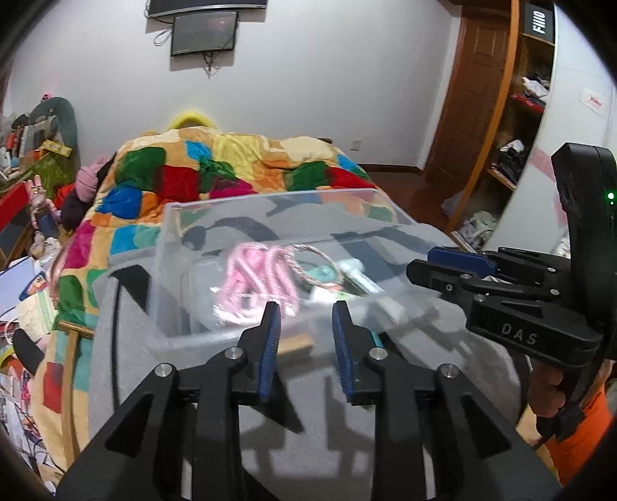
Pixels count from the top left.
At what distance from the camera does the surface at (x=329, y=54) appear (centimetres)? 126.4 cm.
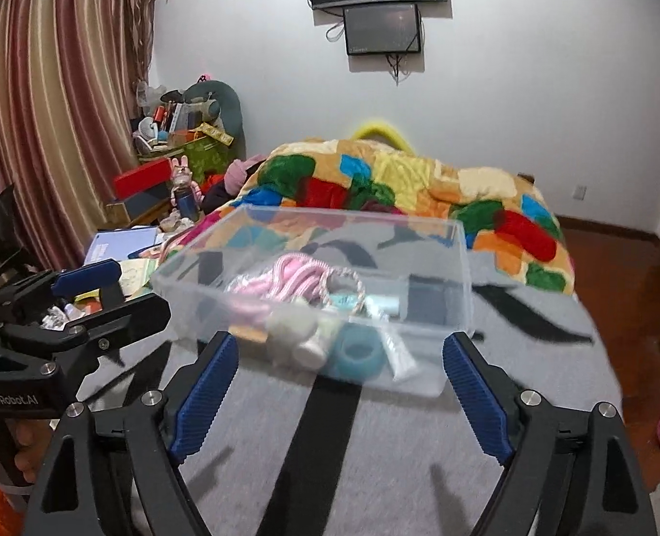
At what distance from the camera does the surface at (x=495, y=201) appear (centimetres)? 66.3 cm.
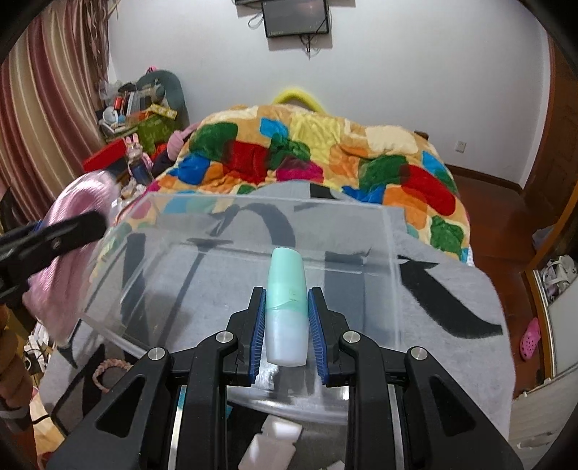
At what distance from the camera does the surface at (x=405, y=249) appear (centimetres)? 25.3 cm.
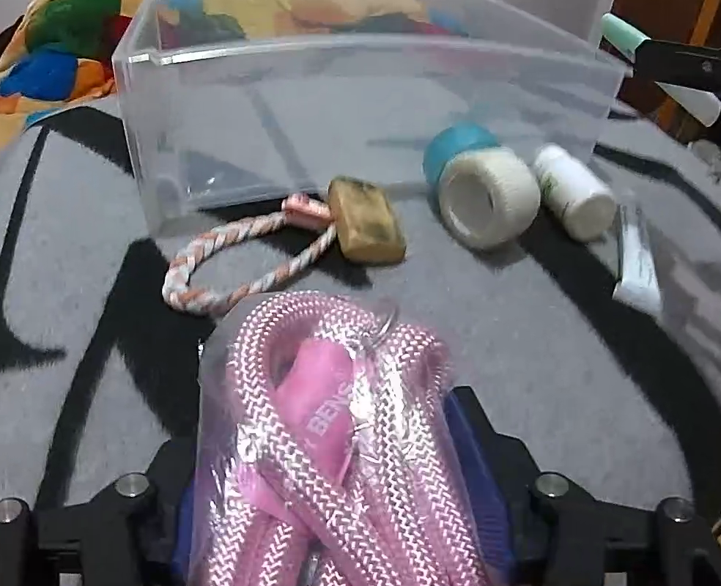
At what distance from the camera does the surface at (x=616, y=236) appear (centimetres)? 20.6 cm.
